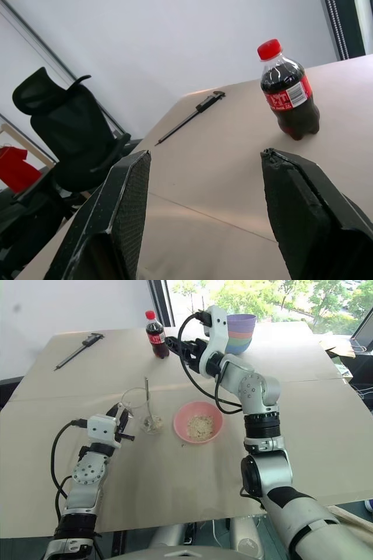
Along the optical axis, what's the offset from the point at column 78, row 212 to the point at column 218, row 213 in m? Return JSON.
Answer:
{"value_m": 0.284}
Looking at this photo, what's the depth of the point at column 297, row 179 in m? Return JSON.
Answer:
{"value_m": 0.070}
So how far is the point at column 52, row 264 from the point at column 228, row 94 in m? Return JSON.
Answer:
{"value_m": 0.621}
nearer the camera? the point at column 52, row 264 or the point at column 228, row 94
Return JSON.
Answer:
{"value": "point at column 52, row 264"}
Distance of the point at column 164, row 195 from the lens in m? Return JSON.
Answer:
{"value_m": 0.453}
How far does the point at column 78, row 212 sit from the point at column 218, row 213 in m? Return JSON.
Answer:
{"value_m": 0.308}
